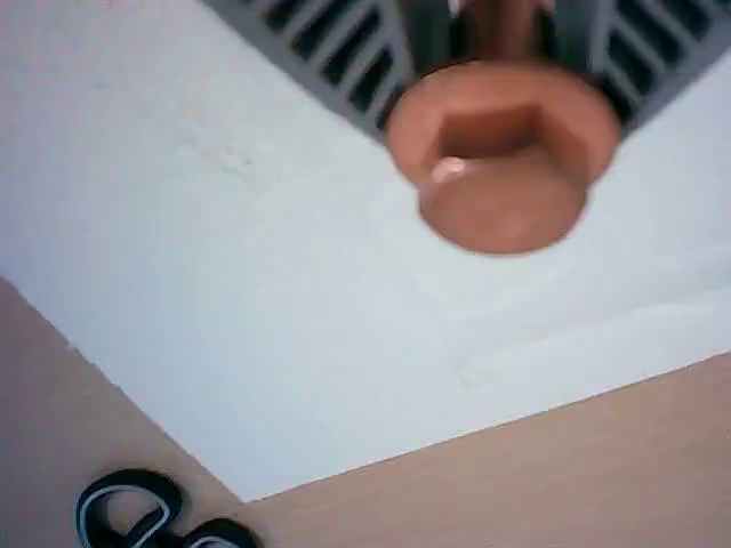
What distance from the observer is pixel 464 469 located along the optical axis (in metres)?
0.242

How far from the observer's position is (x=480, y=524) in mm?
242

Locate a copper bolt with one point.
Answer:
(503, 171)

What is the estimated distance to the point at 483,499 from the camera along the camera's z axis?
0.242 metres
